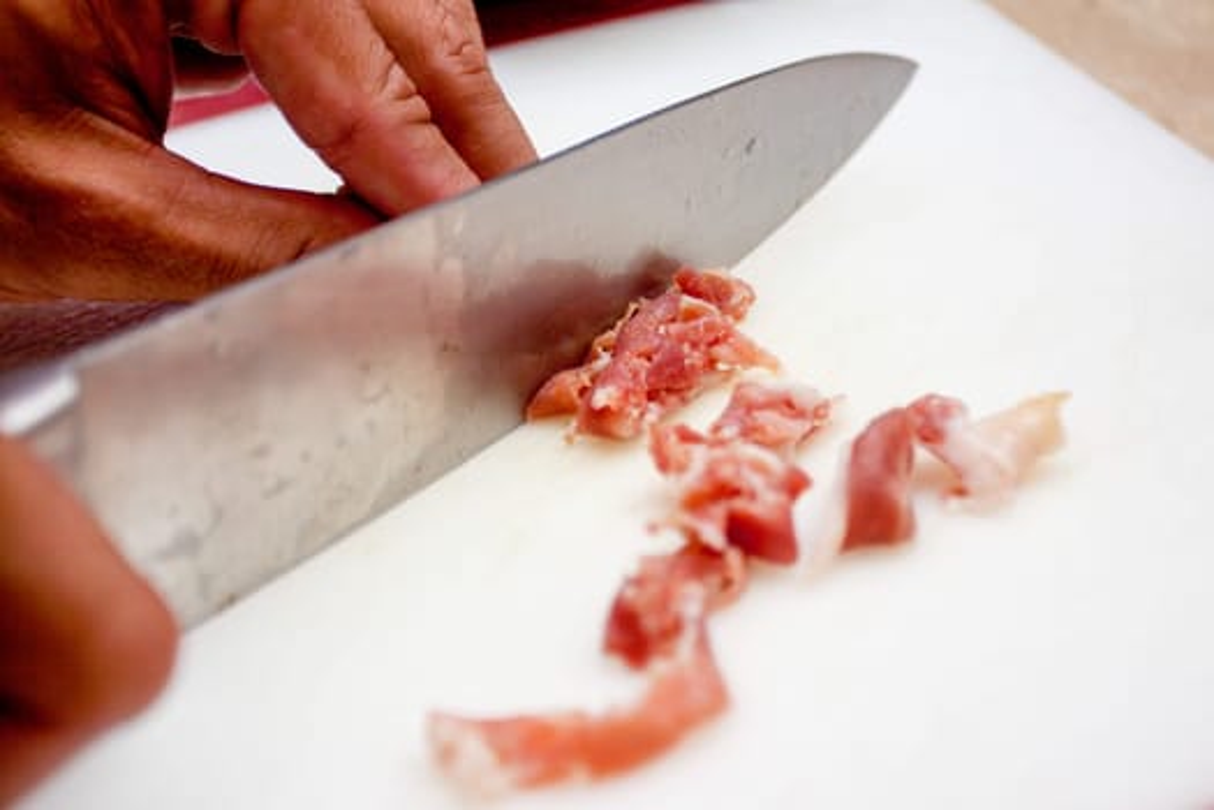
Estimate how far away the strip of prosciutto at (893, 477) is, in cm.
27.5
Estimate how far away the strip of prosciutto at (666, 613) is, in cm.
25.4
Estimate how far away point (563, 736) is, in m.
0.24
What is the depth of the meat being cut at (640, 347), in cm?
29.9
